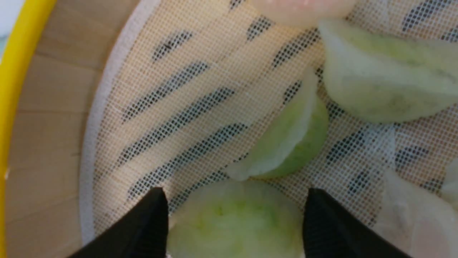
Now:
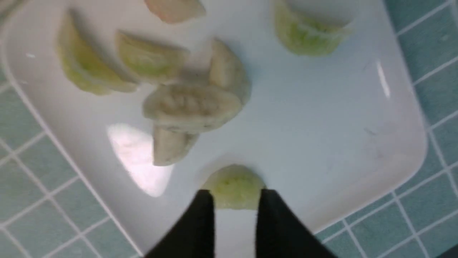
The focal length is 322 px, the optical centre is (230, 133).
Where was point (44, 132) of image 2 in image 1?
out of view
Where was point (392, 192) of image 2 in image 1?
out of view
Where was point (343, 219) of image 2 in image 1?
out of view
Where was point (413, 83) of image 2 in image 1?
out of view
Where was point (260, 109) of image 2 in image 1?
out of view
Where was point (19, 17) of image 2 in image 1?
out of view
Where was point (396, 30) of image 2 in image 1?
out of view
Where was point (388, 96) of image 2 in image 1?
out of view
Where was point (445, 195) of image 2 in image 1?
out of view
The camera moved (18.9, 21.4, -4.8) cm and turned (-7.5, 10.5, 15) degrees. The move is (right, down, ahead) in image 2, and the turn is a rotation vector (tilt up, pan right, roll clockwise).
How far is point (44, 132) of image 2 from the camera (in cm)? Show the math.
In image 1: out of view, so can't triangulate
Depth by eye ~ 23.8 cm
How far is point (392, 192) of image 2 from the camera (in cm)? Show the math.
In image 1: out of view, so can't triangulate
Depth by eye ~ 27.5 cm
